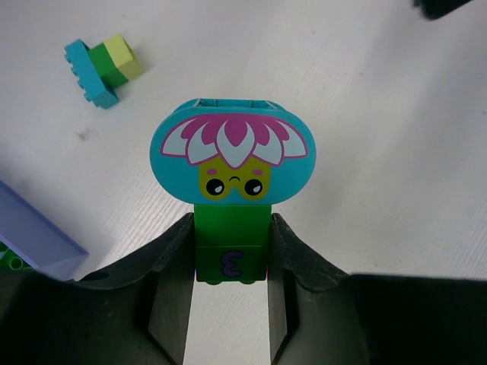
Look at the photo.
Operator: If a ripple spread out evenly in all directions from the camera, which object would it pass first, the green lego seen at (242, 264) or the green brick seen at (107, 70)?
Robot: The green lego.
Operator: Would the camera flash's light be stronger by the time it reached the green brick seen at (107, 70) than at the green lego seen at (242, 264)?
Robot: No.
Operator: Moving the center of a region of interest from the green brick seen at (107, 70) over to the green lego seen at (242, 264), is the horizontal move to the right or left?
Robot: Right.
Operator: In a copy of this image mirrored top-to-bottom, is the green lego seen at (242, 264) to the left or right of the green brick seen at (107, 70)?
Robot: Right.
